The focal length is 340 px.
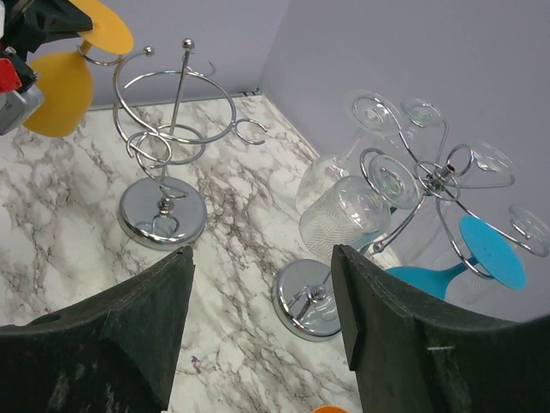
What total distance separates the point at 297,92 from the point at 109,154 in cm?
48.8

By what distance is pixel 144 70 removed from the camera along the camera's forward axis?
2.382ft

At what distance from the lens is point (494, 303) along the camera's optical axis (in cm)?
64.6

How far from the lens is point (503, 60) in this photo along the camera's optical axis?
53.3 cm

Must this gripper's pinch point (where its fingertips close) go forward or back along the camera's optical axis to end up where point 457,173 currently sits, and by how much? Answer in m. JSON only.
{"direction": "forward", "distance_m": 0.198}

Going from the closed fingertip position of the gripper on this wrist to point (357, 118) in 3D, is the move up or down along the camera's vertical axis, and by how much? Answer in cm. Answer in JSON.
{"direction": "up", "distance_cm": 11.4}

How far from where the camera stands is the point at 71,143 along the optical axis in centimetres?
60.4

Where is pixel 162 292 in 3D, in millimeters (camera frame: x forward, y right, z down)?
(109, -37, 27)

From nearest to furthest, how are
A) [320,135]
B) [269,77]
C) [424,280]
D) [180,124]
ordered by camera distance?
[424,280]
[180,124]
[320,135]
[269,77]

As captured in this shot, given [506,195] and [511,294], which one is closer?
[506,195]

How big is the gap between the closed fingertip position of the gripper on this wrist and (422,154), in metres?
0.312

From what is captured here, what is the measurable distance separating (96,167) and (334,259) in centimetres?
56.9

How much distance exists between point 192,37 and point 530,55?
0.636 metres

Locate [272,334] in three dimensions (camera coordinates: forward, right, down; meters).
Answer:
(0.533, -0.008, 0.198)

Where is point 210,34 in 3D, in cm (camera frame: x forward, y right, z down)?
(75.6, -15.1, -39.3)

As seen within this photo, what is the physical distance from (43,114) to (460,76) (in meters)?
0.640

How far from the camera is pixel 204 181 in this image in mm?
667

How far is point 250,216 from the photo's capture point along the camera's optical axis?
660 mm

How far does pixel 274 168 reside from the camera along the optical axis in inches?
30.38

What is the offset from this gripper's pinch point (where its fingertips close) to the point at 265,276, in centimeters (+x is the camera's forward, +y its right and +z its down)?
(44.1, -1.6, 9.9)

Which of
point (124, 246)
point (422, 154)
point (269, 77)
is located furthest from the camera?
point (269, 77)

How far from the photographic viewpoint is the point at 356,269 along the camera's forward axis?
112 mm

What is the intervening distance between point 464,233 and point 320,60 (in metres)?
0.631

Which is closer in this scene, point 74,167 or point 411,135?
point 411,135

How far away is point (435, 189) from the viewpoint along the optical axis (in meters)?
0.366

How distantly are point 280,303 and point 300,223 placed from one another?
9.21 inches

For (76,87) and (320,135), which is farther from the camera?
(320,135)
